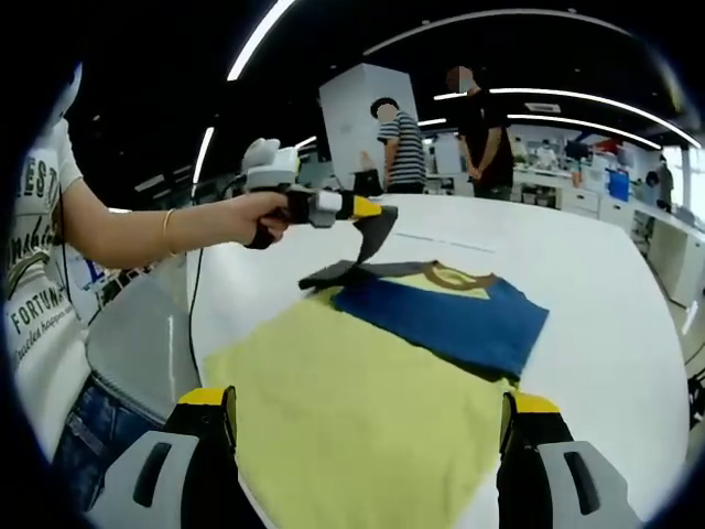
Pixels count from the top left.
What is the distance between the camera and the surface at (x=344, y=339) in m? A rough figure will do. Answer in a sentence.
The distance between the lens and the surface at (x=344, y=339) is 0.30m.
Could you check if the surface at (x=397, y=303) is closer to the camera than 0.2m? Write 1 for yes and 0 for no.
0
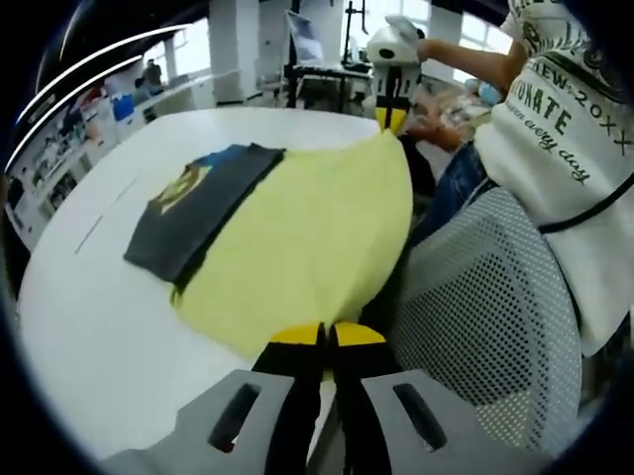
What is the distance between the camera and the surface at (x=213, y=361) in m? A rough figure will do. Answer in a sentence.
The distance between the lens and the surface at (x=213, y=361) is 0.16m.
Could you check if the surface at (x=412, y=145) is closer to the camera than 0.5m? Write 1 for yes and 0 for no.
0
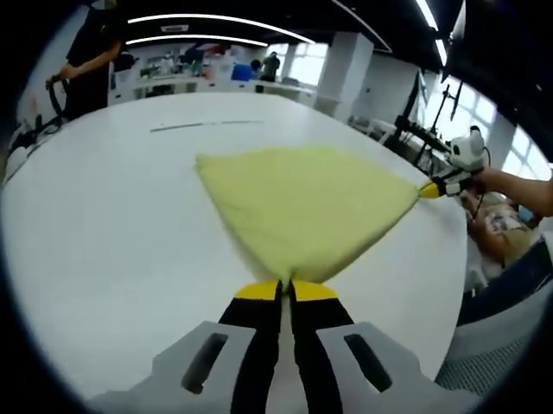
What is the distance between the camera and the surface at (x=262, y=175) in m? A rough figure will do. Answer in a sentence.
The distance between the lens and the surface at (x=262, y=175) is 0.23m.
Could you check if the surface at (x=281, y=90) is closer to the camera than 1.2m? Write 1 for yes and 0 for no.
0
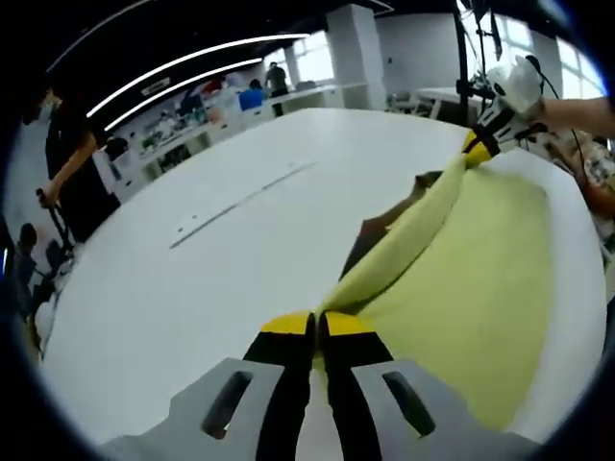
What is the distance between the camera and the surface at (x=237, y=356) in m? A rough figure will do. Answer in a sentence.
The distance between the lens and the surface at (x=237, y=356) is 0.12m.
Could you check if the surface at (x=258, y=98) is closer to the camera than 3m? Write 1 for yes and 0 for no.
1
